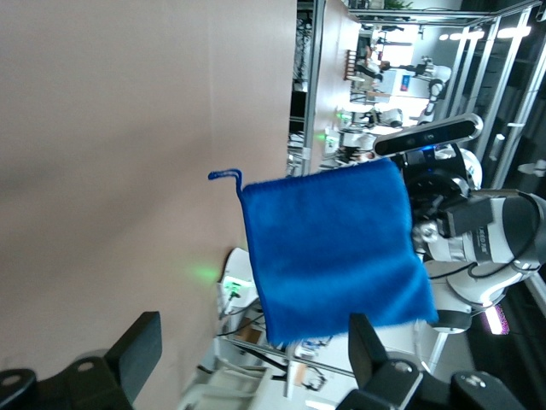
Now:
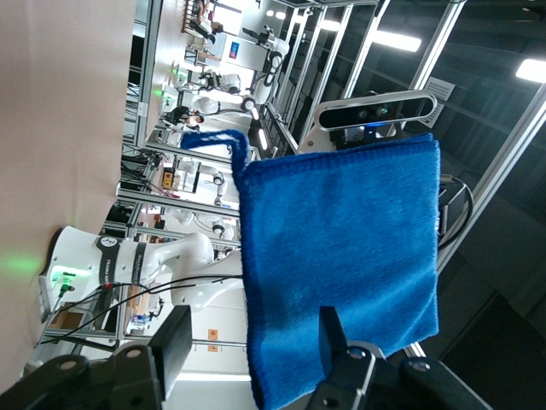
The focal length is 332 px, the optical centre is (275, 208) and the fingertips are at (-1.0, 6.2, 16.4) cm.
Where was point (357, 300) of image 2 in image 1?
[330, 273]
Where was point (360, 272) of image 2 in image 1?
[331, 254]
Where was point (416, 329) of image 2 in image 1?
[406, 310]
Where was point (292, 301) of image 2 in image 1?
[279, 268]
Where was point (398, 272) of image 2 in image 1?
[367, 257]
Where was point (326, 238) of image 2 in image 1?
[303, 230]
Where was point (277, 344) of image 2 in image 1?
[277, 300]
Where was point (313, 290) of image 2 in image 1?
[294, 263]
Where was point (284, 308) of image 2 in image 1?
[274, 273]
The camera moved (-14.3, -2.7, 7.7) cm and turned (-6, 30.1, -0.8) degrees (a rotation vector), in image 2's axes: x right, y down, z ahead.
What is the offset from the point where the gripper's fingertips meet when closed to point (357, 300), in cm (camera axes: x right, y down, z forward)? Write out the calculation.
In image 1: (330, 273)
Lens distortion: small
With the camera's turn undone = (330, 273) rotated by (6, -30.1, 0.8) degrees = (149, 239)
Disparity in x = 149 − 357 = -208 px
Pixels from centre = 149 − 275 = -126 px
Depth = (focal length × move right − pixels from centre × move ahead) / disparity = (332 × (-14.3) − (-126) × 7.7) / (-208) = (-4747.6 − (-970.2)) / (-208) = -3777.4 / (-208) = 18.2 cm
Right of the camera = (x − centre x) × depth / focal length = (357 − 275) × 18.2 / 332 = 4.5 cm
Down from the camera = (y − centre y) × depth / focal length = (300 − 208) × 18.2 / 332 = 5.0 cm
From the fingertips = (right, down, depth) − fingertips = (4.5, 5.0, 18.2) − (-1.0, 6.2, 16.4) = (5.5, -1.2, 1.8) cm
Between the fingers? no
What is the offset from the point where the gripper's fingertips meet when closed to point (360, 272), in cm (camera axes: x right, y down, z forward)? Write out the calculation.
In image 1: (331, 254)
Lens distortion: small
With the camera's turn undone = (331, 254) rotated by (6, -30.1, 0.8) degrees = (150, 219)
Disparity in x = 150 − 360 = -210 px
Pixels from centre = 150 − 275 = -125 px
Depth = (focal length × move right − pixels from centre × move ahead) / disparity = (332 × (-14.3) − (-125) × 7.7) / (-210) = (-4747.6 − (-962.5)) / (-210) = -3785.1 / (-210) = 18.0 cm
Right of the camera = (x − centre x) × depth / focal length = (360 − 275) × 18.0 / 332 = 4.6 cm
Down from the camera = (y − centre y) × depth / focal length = (272 − 208) × 18.0 / 332 = 3.5 cm
From the fingertips = (right, down, depth) − fingertips = (4.6, 3.5, 18.0) − (-1.0, 6.2, 16.4) = (5.6, -2.7, 1.6) cm
Between the fingers? no
